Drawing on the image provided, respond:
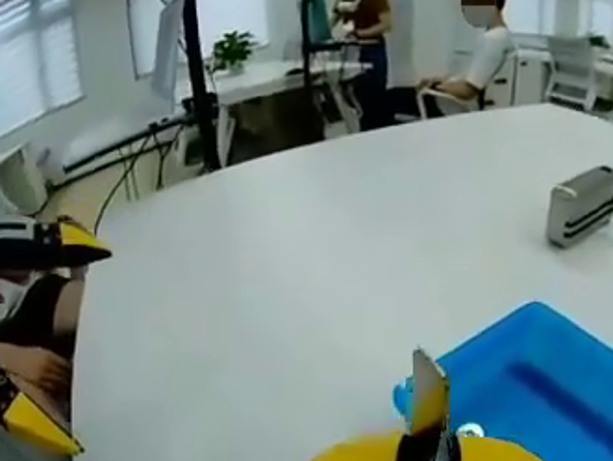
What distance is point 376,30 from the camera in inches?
86.97

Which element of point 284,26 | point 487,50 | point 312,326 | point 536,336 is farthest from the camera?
point 284,26

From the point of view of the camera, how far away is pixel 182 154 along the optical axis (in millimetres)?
2059

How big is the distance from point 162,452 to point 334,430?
0.128 meters

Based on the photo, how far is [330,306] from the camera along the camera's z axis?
342 mm

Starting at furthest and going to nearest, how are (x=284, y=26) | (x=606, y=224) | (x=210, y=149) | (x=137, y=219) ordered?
1. (x=284, y=26)
2. (x=210, y=149)
3. (x=137, y=219)
4. (x=606, y=224)

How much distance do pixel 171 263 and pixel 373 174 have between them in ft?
1.058

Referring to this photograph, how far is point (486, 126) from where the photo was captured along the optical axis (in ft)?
2.474

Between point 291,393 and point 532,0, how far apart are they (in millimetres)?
5987

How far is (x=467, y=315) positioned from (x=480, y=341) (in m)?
0.094

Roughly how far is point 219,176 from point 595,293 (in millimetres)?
611

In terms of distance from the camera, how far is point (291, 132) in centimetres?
266.1

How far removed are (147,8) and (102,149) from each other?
4.100 meters

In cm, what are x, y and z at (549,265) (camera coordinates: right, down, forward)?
(23.4, 3.5, 32.8)

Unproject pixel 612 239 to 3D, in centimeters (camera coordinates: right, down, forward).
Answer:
(33.6, 0.9, 33.9)

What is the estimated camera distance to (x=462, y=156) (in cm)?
60.9

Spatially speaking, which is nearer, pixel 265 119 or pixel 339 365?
pixel 339 365

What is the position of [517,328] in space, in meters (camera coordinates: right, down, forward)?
(0.131, 0.064, 0.216)

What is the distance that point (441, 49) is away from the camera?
3.476 meters

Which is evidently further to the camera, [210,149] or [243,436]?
[210,149]

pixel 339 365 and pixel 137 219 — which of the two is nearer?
pixel 339 365

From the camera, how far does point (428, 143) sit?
686 mm

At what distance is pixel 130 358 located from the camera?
32.5 cm
